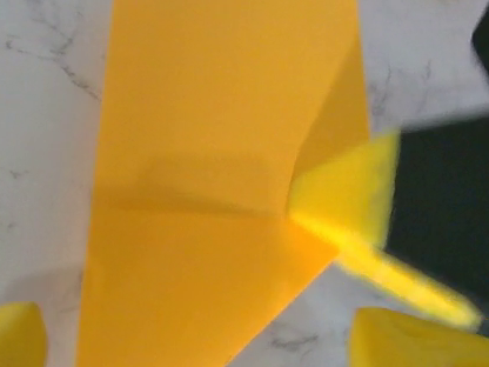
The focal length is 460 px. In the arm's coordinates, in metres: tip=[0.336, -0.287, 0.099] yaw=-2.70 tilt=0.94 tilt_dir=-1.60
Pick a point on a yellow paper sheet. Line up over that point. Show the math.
Yellow paper sheet: pixel (234, 77)
Spot straight below the gripper: (87, 325)
Offset right in the picture: about 0.040 m
Offset up in the picture: about 0.089 m
Picture right, in the arm's axes = (cos(yaw), sin(yaw)) = (cos(-2.70), sin(-2.70)) = (-0.904, -0.427)
Picture up, in the arm's axes = (-sin(yaw), cos(yaw)) = (0.427, -0.904)
Move = offset right * picture right + offset up * picture up = 0.040 * (-0.904, -0.427) + 0.089 * (0.427, -0.904) = (0.002, -0.098) m
New position = tip + move = (0.336, -0.287) + (0.002, -0.098) = (0.338, -0.385) m
Distance to move = sqrt(0.002^2 + (-0.098)^2) = 0.098 m
Lined up to begin with (within 0.02 m)? 0.098 >= 0.02, so no
